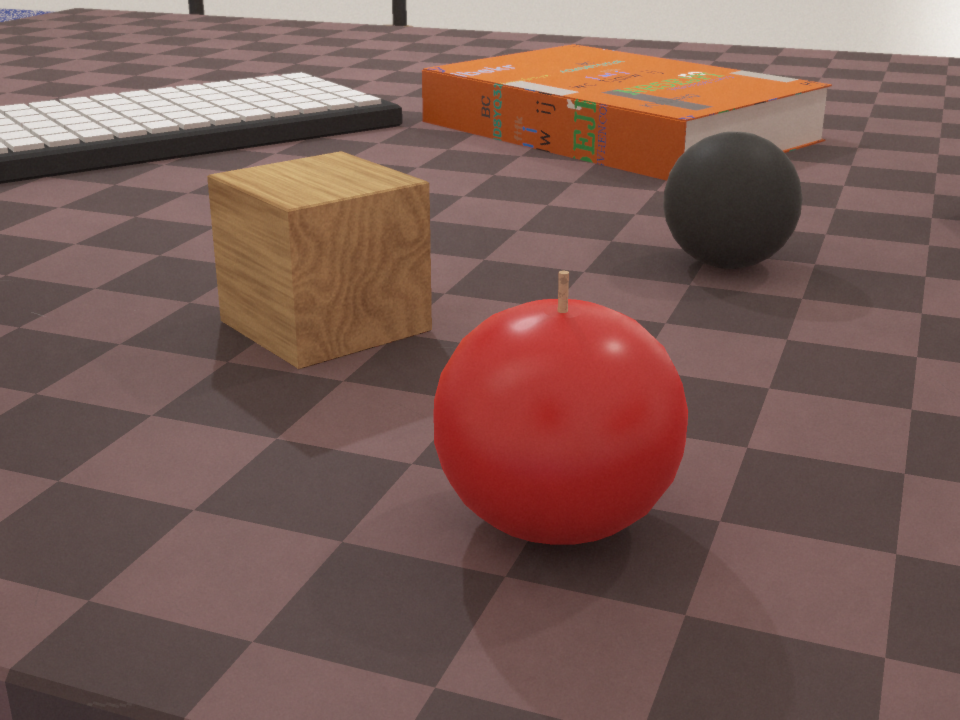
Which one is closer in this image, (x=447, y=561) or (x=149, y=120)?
(x=447, y=561)

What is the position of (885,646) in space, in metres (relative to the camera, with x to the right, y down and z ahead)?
(0.091, 0.065, 0.268)

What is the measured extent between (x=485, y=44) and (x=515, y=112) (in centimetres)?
37.6

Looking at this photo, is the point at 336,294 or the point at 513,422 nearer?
the point at 513,422

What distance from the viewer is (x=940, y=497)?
32.9cm

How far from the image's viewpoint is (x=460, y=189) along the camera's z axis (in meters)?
0.618

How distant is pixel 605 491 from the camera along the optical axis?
0.279 meters

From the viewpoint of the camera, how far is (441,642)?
270 millimetres

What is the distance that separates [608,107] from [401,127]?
0.157 meters

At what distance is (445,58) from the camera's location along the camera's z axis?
987 mm

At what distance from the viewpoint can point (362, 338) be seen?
421mm

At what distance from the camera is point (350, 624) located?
27.6cm

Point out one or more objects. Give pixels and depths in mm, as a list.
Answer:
- book (618, 105): 648 mm
- block (322, 255): 399 mm

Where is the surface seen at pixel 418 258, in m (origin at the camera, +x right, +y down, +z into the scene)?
(-0.022, -0.036, 0.425)

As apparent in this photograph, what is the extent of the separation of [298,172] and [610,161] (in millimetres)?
272

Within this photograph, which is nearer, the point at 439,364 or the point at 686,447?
the point at 686,447

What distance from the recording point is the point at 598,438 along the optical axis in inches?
10.81
